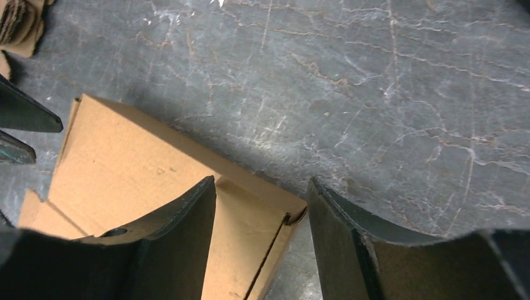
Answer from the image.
[request] tcp to the cardboard at <131, 164> along the approach axis, how far
No need to be exact. Use a full sentence.
[reply] The axial distance from the jaws to the cardboard at <131, 164> is 1 inch.
[request] Which way is the cardboard at <131, 164> from the gripper, left or right? Use a full sentence.
[reply] In the photo, the cardboard at <131, 164> is found to the left of the gripper.
